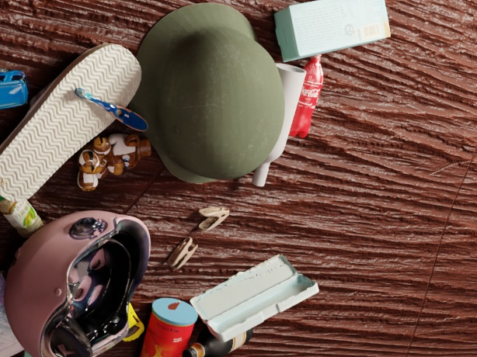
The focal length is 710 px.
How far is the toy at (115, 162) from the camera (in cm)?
103.7
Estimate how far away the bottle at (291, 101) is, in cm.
114.4
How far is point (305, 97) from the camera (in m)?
1.125
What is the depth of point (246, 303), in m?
1.232
